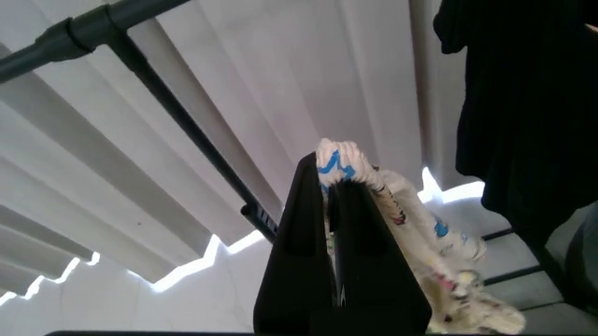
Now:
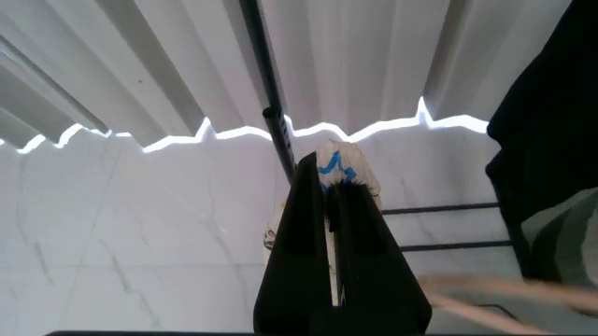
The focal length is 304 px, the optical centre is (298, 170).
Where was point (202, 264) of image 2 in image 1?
out of view
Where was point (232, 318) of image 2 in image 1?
out of view
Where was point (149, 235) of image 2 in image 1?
out of view
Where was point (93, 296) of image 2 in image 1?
out of view
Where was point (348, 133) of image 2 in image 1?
hidden
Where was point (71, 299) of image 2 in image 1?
out of view
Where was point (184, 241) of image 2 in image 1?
out of view
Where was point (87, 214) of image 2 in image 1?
out of view
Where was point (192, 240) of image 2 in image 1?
out of view
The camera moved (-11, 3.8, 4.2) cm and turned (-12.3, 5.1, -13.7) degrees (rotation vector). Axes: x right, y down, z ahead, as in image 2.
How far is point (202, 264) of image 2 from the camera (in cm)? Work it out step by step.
In image 1: out of view, so can't triangulate
Depth ≈ 113.1 cm
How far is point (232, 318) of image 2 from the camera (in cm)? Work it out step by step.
In image 1: out of view, so can't triangulate
Depth ≈ 103.6 cm
